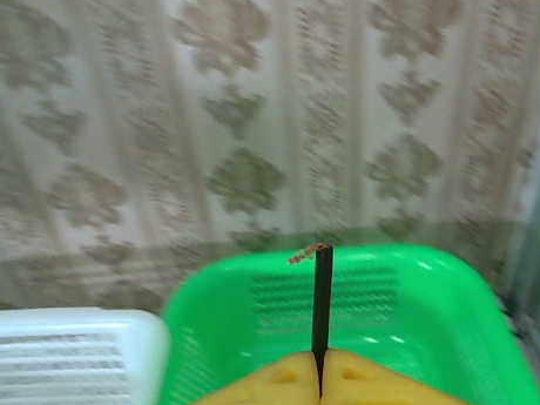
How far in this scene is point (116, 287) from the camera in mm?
483

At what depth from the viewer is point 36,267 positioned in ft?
1.528

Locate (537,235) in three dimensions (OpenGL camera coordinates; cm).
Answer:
(26.3, -3.3, -42.8)

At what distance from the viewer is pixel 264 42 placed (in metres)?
0.338

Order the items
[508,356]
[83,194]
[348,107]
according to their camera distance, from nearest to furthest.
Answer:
1. [508,356]
2. [348,107]
3. [83,194]

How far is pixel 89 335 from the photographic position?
378 mm

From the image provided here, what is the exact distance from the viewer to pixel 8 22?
0.331 meters

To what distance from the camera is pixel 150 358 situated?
0.337 m

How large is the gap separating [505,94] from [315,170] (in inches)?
6.75

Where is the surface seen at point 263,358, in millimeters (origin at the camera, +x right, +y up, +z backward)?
(-6, -149, -440)

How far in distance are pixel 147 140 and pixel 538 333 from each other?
1.467 ft

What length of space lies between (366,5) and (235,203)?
202 mm

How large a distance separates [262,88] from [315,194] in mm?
111

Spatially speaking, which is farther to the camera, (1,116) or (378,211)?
(378,211)

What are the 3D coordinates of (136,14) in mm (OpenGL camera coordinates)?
(-92, 131, -328)

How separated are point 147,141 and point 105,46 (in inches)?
3.14

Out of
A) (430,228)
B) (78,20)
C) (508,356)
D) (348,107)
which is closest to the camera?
(508,356)

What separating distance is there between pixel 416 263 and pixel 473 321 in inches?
2.80

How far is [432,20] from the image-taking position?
32.7 cm

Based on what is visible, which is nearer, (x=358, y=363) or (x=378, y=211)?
(x=358, y=363)

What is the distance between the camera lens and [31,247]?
451mm

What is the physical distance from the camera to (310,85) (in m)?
0.358

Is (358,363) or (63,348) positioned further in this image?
(63,348)
